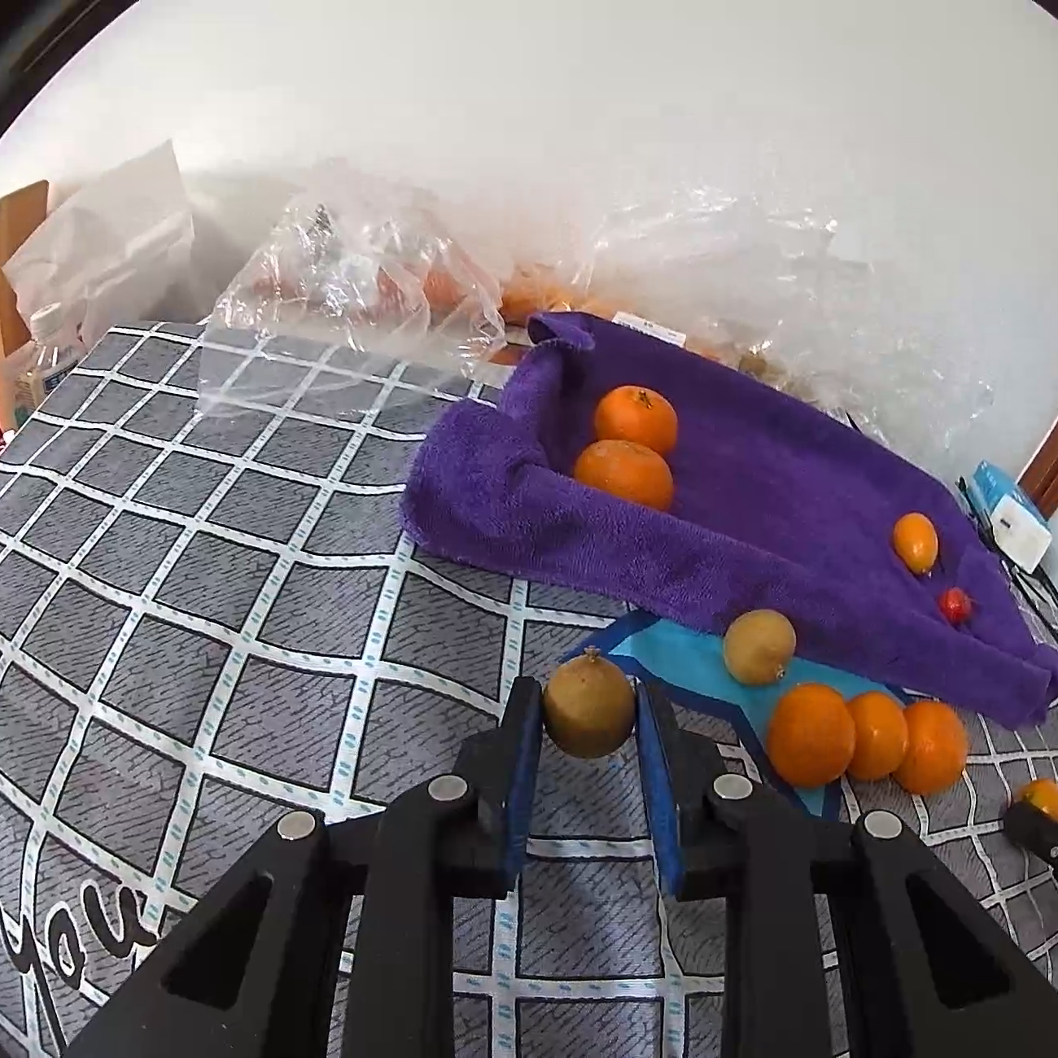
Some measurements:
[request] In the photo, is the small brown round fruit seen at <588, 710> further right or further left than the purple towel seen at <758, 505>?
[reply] left
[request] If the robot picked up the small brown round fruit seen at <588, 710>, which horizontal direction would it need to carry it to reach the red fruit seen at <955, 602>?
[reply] right
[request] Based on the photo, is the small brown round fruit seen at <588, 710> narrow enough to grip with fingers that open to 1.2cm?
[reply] no
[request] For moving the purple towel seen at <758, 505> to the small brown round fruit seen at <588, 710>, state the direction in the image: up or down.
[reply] down
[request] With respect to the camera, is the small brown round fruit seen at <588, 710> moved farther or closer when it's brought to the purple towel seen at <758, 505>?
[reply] farther
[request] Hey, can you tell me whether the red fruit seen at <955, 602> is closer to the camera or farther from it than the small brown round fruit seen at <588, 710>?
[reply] farther
